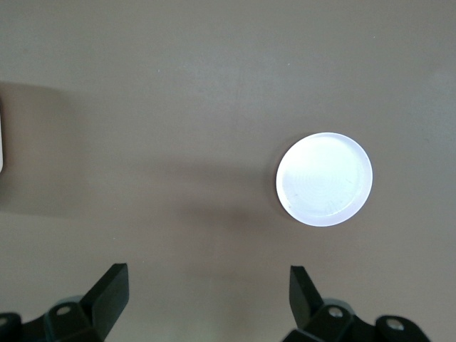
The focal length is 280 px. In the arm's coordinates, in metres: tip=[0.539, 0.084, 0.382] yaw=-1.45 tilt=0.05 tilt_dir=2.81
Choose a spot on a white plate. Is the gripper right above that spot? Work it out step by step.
White plate: at (323, 182)
Spot straight below the gripper: (226, 171)
Error right in the image ≈ 0.193 m
Error up in the image ≈ -0.022 m
Image right, in the arm's axes = (cos(yaw), sin(yaw)) = (cos(-1.45), sin(-1.45)) = (0.121, -0.993)
Image up, in the arm's axes = (-sin(yaw), cos(yaw)) = (0.993, 0.121)
Move = error right × image right + error up × image up = 0.193 × (0.121, -0.993) + (-0.022) × (0.993, 0.121) = (0.002, -0.194) m
Target = tip + move = (0.539, 0.084) + (0.002, -0.194) = (0.541, -0.110) m
Length of the move = √(0.002² + (-0.194)²) = 0.194 m
Lined up (within 0.02 m)? 0.194 ≥ 0.02, so no
